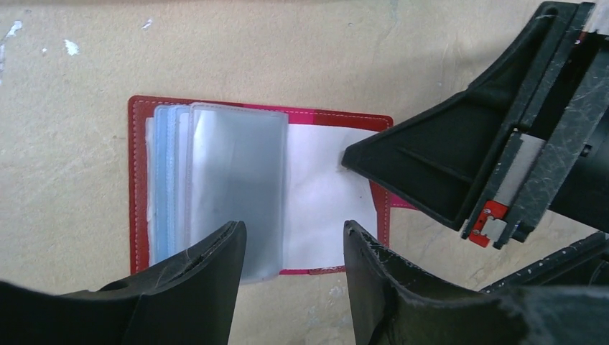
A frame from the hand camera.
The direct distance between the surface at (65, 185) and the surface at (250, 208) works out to 0.093 m.
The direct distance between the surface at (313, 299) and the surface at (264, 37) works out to 0.169 m.
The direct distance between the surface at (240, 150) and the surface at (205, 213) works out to 0.038 m.
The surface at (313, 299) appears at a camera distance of 0.209 m.
